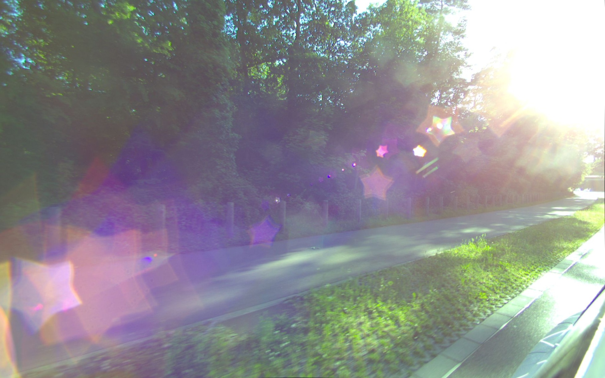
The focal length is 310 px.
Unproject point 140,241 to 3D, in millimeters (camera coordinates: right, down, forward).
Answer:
(-3330, 1130, 6592)

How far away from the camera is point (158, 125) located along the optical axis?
1311 centimetres

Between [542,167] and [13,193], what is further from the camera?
[542,167]

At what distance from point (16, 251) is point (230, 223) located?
14.0ft

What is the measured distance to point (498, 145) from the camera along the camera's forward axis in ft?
83.4

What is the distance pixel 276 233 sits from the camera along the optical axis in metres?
8.08

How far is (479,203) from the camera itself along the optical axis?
1954cm

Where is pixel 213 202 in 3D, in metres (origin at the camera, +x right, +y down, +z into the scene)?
(-2.33, 0.45, 8.59)

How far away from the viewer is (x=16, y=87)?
7.97 m

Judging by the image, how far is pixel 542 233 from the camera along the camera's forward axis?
858 cm

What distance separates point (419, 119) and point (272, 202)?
30.3 ft

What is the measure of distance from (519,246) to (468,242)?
1.07 metres

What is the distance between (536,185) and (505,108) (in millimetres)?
8443

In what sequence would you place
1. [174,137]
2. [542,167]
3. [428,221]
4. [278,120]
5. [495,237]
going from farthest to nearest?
1. [542,167]
2. [278,120]
3. [174,137]
4. [428,221]
5. [495,237]

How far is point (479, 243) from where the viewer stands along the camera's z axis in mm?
7919

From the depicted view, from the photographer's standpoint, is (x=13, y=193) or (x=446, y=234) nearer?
(x=446, y=234)

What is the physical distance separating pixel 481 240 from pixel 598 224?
906 cm

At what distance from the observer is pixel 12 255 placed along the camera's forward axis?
5.37 meters

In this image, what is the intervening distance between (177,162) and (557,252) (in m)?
13.9

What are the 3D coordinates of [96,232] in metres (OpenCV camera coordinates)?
(-4.35, 0.97, 6.75)

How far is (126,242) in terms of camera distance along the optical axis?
261 inches

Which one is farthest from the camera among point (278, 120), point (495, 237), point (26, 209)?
point (278, 120)
